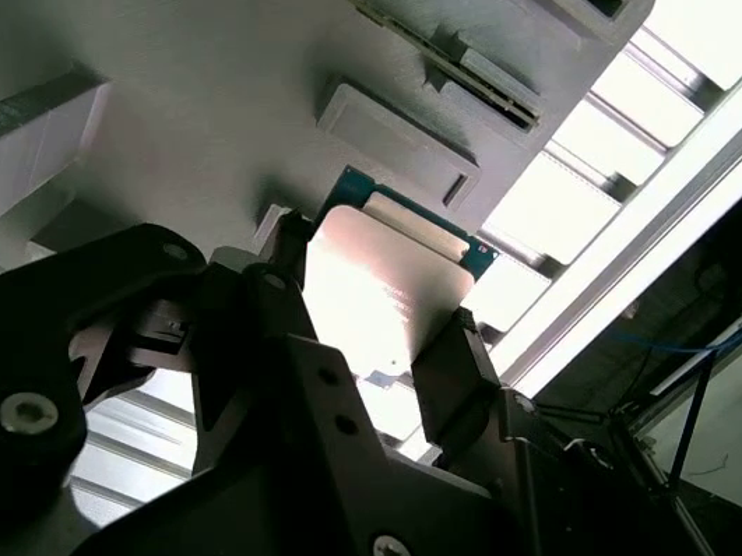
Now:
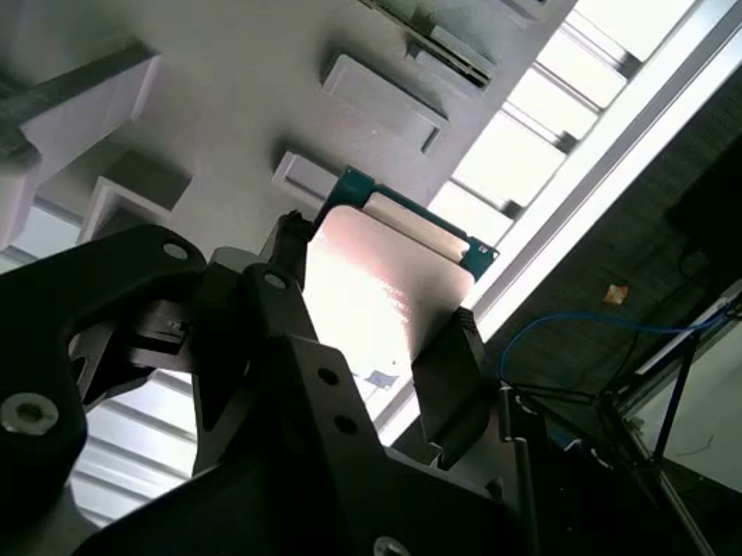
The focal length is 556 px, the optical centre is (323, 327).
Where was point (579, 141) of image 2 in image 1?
[638, 188]
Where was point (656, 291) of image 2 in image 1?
[669, 306]
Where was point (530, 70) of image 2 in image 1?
[582, 102]
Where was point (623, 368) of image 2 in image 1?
[635, 385]
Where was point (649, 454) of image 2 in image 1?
[662, 475]
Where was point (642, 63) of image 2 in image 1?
[724, 92]
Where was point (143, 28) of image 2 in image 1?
[86, 49]
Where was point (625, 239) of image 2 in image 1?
hidden
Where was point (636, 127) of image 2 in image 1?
[711, 172]
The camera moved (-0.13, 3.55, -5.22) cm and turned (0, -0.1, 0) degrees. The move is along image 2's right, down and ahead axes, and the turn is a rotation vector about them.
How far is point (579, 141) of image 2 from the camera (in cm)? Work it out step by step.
Same point in image 1: (638, 188)
Lens distortion: small
Corrected for the turn = (638, 188) rotated by (0, 0.1, 0) degrees = (639, 188)
Disparity in x = 639 - 579 = 60 px
Pixels from centre = 639 - 323 = 316 px
Depth = (focal length · move right - pixels from centre · move ahead) / disparity = (556 · (-0.13) - 316 · (-5.22)) / 60 = (-72.28 - (-1649.52)) / 60 = 1577.24 / 60 = 26.3 cm
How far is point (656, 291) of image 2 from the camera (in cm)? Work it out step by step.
Same point in image 1: (669, 306)
Lens distortion: small
Corrected for the turn = (669, 306) rotated by (0, 0.1, 0) degrees = (670, 306)
Disparity in y = 306 - 291 = 15 px
Pixels from centre = 306 - 327 = -21 px
Depth = (focal length · move down - pixels from centre · move ahead) / disparity = (556 · 3.55 - (-21) · (-5.22)) / 15 = (1973.8 - 109.62) / 15 = 1864.18 / 15 = 124.3 cm
